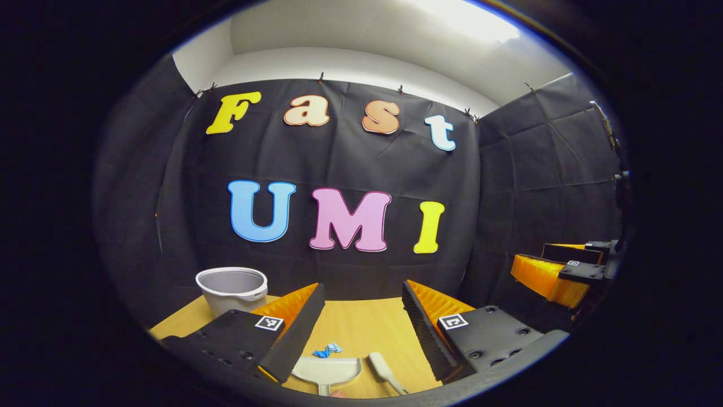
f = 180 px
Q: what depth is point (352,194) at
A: I'd estimate 25.5 inches.
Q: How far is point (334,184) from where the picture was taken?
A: It's roughly 24.9 inches from the lens.
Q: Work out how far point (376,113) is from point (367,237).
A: 22.6 inches or so.
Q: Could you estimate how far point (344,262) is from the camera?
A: It's 25.8 inches away.
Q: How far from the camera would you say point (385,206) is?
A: It's about 26.4 inches away.
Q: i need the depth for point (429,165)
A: It's roughly 27.8 inches from the lens.
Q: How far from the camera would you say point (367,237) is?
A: Depth: 26.0 inches.
